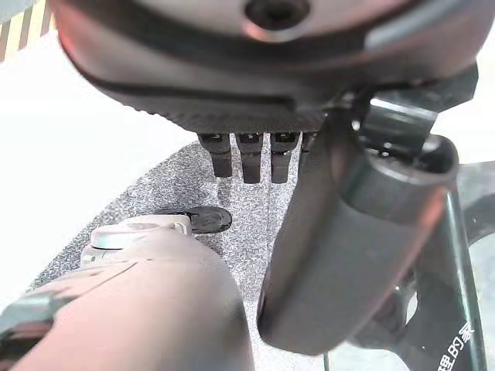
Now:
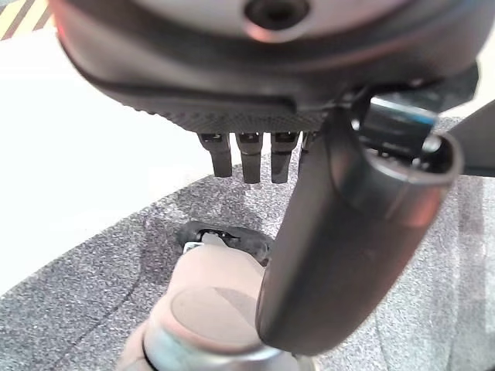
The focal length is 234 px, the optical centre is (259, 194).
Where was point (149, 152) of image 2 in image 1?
[83, 170]
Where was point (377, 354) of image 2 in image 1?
hidden
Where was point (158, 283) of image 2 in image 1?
hidden
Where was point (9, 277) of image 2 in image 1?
[8, 289]
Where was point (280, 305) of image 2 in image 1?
on the gripper
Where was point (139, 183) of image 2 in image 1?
[83, 197]
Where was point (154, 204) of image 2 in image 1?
[100, 211]
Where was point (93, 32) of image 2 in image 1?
on the gripper
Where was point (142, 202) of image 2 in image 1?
[90, 211]
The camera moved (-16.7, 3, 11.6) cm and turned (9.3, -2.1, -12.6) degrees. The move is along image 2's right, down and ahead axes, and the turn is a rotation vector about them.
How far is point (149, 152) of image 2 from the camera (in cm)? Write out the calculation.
In image 1: (83, 170)
Lens distortion: small
With the camera's turn undone = (83, 170) rotated by (-9.3, 2.1, 12.6) degrees = (104, 173)
Parallax in x = 104 - 149 = -45 px
Pixels from centre = 104 - 259 = -155 px
Depth = (focal length * move right - pixels from centre * move ahead) / parallax = (234 * (-16.7) - (-155) * 11.6) / (-45) = (-3907.8 - (-1798)) / (-45) = -2109.8 / (-45) = 46.9 cm
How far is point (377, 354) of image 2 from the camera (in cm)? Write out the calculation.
In image 1: hidden, so can't triangulate
Depth: about 49.7 cm
